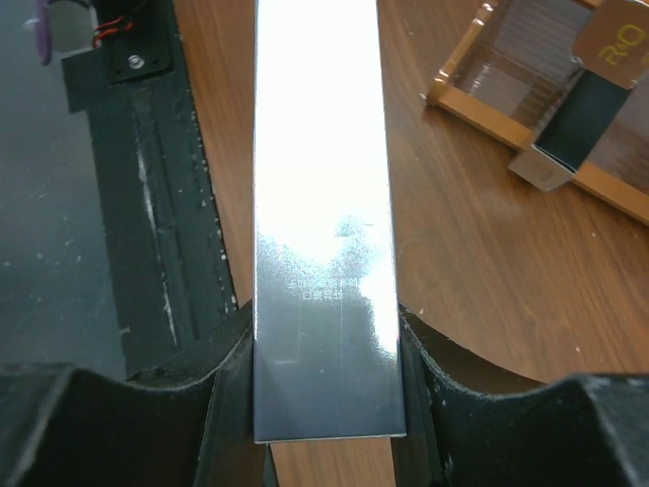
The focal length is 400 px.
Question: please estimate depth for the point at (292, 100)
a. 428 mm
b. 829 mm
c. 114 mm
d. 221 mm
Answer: c

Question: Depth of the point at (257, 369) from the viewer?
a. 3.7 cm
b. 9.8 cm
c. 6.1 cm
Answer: b

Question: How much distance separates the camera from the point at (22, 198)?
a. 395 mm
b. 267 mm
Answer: a

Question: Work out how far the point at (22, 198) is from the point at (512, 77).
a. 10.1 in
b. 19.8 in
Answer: b

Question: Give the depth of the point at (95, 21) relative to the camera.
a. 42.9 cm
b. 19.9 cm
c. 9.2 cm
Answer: a

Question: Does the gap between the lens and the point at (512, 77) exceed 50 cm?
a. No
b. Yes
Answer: a

